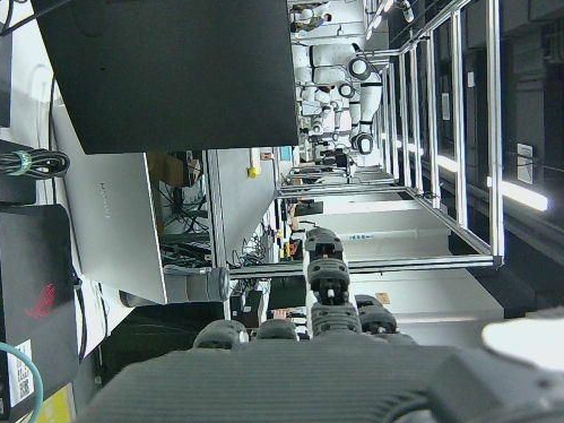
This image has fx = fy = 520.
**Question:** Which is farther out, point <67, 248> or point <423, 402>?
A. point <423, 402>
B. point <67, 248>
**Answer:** B. point <67, 248>

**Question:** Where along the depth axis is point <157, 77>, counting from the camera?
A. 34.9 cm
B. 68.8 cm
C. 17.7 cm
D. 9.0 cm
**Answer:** B. 68.8 cm

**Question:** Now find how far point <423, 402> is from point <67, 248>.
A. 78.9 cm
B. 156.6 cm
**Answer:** A. 78.9 cm

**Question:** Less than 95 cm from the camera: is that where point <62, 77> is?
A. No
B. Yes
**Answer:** B. Yes

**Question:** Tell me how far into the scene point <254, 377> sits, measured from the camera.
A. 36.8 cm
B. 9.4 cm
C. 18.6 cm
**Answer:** B. 9.4 cm

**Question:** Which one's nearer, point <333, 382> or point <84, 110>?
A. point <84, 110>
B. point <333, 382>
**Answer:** B. point <333, 382>

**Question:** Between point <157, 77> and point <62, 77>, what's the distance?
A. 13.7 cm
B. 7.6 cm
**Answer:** A. 13.7 cm

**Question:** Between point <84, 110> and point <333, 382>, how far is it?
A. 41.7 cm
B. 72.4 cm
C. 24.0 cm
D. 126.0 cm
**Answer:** B. 72.4 cm

